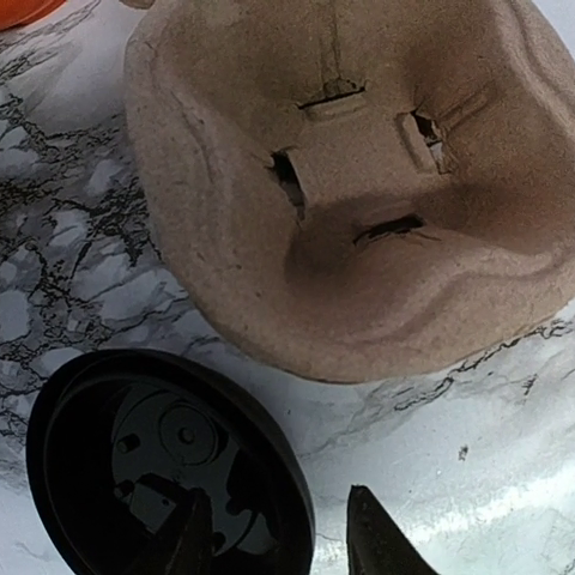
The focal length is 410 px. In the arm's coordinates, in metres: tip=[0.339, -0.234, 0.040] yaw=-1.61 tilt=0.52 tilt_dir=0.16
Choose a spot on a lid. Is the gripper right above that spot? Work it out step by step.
Lid: pixel (159, 466)
Spot straight below the gripper: (278, 505)
Gap right in the picture: about -0.038 m
Gap up in the picture: about 0.003 m
Picture right, in the arm's axes = (cos(yaw), sin(yaw)) = (cos(-1.61), sin(-1.61)) = (-0.039, -0.999)
Picture up, in the arm's axes = (-sin(yaw), cos(yaw)) = (0.999, -0.039)
Move = gap right * picture right + gap up * picture up = -0.038 * (-0.039, -0.999) + 0.003 * (0.999, -0.039) = (0.004, 0.038) m
Goal = tip + move = (0.339, -0.234) + (0.004, 0.038) = (0.343, -0.196) m
Distance to move = sqrt(0.004^2 + 0.038^2) = 0.038 m
Lined up (within 0.02 m)? 0.038 >= 0.02, so no
